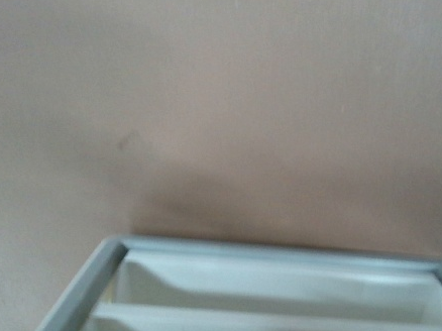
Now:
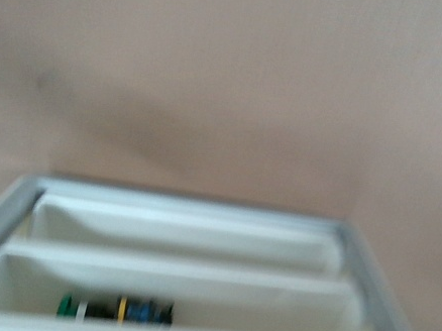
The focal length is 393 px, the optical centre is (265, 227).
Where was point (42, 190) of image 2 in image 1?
[125, 250]
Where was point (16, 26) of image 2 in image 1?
[100, 94]
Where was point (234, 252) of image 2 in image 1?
[322, 302]
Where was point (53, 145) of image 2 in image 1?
[134, 204]
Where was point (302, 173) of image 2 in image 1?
[389, 210]
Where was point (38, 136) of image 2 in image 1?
[119, 197]
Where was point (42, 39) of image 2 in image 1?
[123, 103]
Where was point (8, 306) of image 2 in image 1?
out of view
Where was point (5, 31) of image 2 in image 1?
[90, 100]
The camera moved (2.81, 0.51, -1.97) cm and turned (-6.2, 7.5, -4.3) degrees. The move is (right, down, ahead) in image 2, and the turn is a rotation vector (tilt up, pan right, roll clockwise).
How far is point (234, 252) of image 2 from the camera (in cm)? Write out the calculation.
Same point in image 1: (322, 302)
Lens distortion: small
With the camera's turn undone = (322, 302) rotated by (6.2, -7.5, 4.3) degrees = (266, 260)
Parallax in x = 266 − 234 = 32 px
Pixels from centre = 266 − 265 = 1 px
Depth = (focal length × move right − pixels from centre × move ahead) / parallax = (393 × 2.81 − 1 × (-1.97)) / 32 = (1104.33 − (-1.97)) / 32 = 1106.3 / 32 = 34.6 cm
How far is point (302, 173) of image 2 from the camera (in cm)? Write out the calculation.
Same point in image 1: (389, 210)
Lens distortion: small
With the camera's turn undone = (389, 210) rotated by (6.2, -7.5, 4.3) degrees = (338, 176)
Parallax in x = 338 − 302 = 36 px
Pixels from centre = 338 − 265 = 73 px
Depth = (focal length × move right − pixels from centre × move ahead) / parallax = (393 × 2.81 − 73 × (-1.97)) / 36 = (1104.33 − (-143.81)) / 36 = 1248.14 / 36 = 34.7 cm
